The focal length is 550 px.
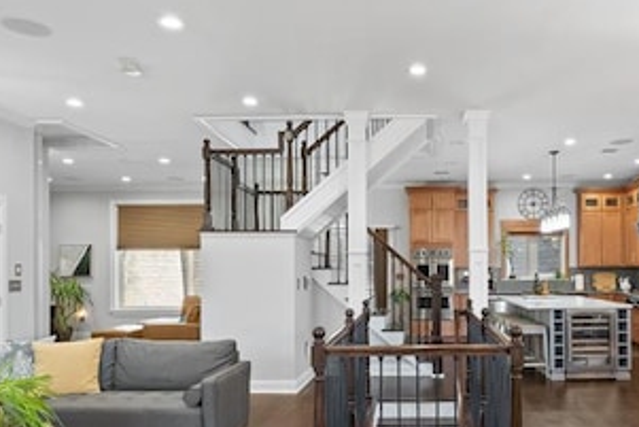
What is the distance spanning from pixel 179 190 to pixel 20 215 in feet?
14.2

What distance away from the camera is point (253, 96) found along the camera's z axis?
5.55 meters

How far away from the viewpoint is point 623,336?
19.3 feet

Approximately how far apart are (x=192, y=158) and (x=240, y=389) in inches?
203

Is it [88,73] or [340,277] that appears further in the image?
[340,277]

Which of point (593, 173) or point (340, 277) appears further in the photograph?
point (593, 173)

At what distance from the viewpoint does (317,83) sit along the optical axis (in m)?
5.06

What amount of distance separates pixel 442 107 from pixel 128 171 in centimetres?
585

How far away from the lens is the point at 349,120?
5.85 meters

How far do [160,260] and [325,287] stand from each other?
506cm

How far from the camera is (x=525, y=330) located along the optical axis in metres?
6.31

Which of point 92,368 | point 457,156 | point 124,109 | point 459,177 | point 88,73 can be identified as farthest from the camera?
point 459,177

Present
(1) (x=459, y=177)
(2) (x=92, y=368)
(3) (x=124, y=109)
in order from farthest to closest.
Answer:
(1) (x=459, y=177)
(3) (x=124, y=109)
(2) (x=92, y=368)

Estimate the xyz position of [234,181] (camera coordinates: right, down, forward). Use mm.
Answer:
(-946, -342, 6959)

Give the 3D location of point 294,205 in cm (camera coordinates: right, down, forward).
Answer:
(-24, -7, 666)

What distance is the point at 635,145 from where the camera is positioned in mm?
6814

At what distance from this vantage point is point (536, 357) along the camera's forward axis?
6.25 metres

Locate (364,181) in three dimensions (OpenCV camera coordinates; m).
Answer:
(0.50, -0.31, 5.79)

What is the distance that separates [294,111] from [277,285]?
6.13 feet

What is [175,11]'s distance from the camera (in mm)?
3937

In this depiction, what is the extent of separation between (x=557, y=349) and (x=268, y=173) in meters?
4.30

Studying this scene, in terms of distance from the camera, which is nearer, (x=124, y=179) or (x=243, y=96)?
(x=243, y=96)

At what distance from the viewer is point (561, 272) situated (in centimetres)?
951
